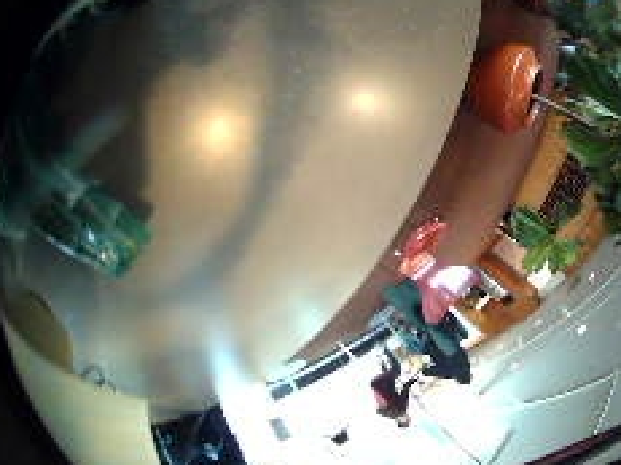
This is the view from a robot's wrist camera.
Estimate how far from the lens pixel (280, 55) is. In cm, please.
6
Which one is deeper in the image, pixel (501, 361) or pixel (245, 162)?
pixel (501, 361)
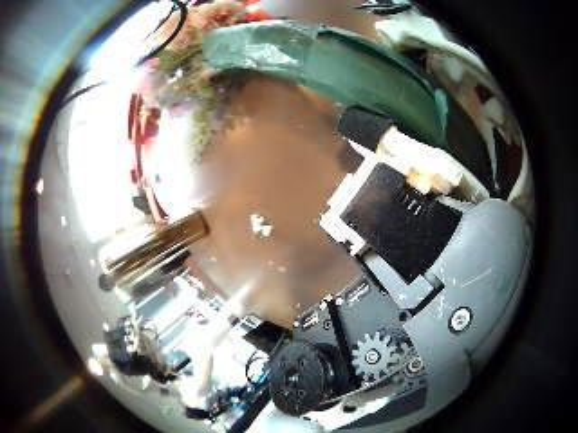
Estimate how far from the lens pixel (289, 285) is. In cm, please.
27
Which one is deeper in the image, pixel (226, 114) or pixel (333, 168)?
pixel (226, 114)
